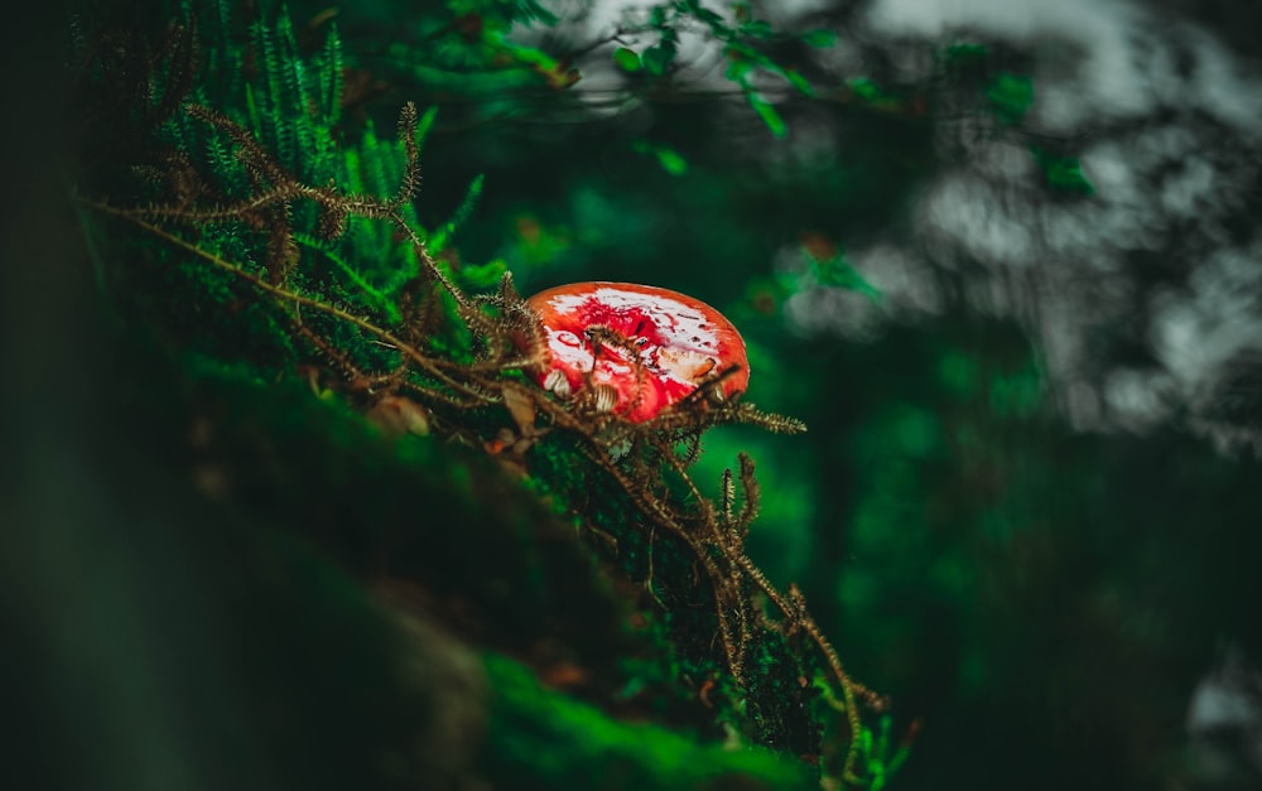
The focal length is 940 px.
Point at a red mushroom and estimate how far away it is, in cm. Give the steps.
Position in the image: (635, 346)
Edges: (547, 333), (748, 363)
Apparent size = √((748 - 547)² + (363 - 333)²) = 203 px
Real size ≈ 7.5 cm
Distance from the camera = focal length · real size / apparent size = 940 · 7.5 / 203 = 34.7 cm
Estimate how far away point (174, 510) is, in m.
0.21
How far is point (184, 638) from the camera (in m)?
0.20
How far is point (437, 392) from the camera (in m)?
0.31
